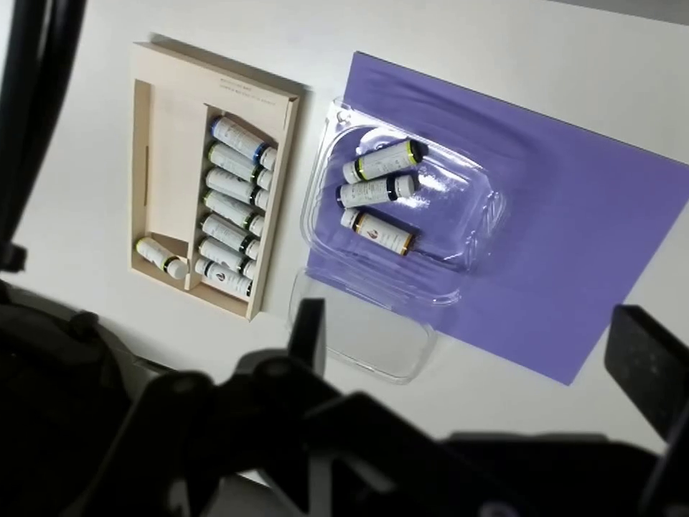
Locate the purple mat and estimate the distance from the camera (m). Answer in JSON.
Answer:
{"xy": [570, 215], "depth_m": 0.494}

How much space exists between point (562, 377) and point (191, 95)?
0.500 m

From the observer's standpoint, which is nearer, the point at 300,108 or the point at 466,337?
the point at 300,108

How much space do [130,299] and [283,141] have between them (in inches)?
14.20

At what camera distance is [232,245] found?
0.621 meters

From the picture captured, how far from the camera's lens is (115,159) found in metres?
0.647

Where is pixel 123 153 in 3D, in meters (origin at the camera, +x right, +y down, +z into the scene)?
(-0.260, -0.124, 0.639)

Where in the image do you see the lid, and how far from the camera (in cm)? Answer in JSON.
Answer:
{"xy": [368, 329], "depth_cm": 63.7}

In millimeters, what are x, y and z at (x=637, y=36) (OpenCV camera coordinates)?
(238, -180, 417)

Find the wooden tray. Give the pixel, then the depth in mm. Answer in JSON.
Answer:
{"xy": [169, 173], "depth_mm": 625}

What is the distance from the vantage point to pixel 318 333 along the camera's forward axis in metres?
0.136

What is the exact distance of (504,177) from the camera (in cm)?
50.0

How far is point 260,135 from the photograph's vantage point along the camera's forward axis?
56.0cm

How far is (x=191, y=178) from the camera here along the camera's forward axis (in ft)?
2.025

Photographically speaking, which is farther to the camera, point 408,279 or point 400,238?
point 408,279

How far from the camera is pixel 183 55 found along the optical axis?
21.51 inches

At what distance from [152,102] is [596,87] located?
0.451 metres

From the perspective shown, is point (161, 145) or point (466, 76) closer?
point (466, 76)

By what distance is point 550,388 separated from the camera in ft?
1.924

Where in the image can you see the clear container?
(455, 190)

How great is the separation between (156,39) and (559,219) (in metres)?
0.450
